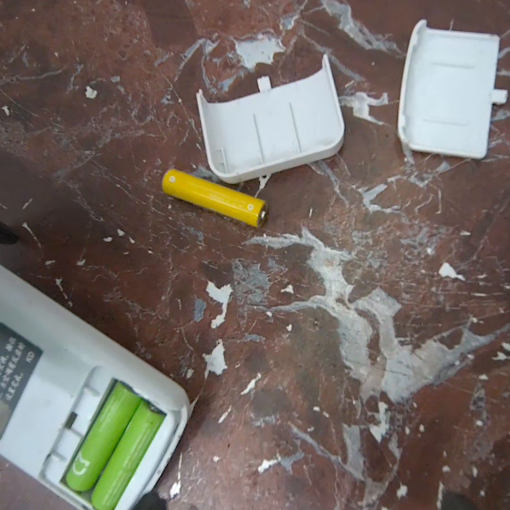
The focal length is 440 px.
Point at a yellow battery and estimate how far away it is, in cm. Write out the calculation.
Pixel: (214, 197)
Endpoints: (163, 178), (266, 217)
Apparent span = sqrt((266 - 163)**2 + (217 - 178)**2) = 110 px
Actual span ~ 4.5 cm
Distance from the camera = focal length * actual span / apparent span = 440 * 4.5 / 110 = 18.0 cm
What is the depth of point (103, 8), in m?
0.209
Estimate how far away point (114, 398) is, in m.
0.151
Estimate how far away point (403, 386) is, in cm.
16.3
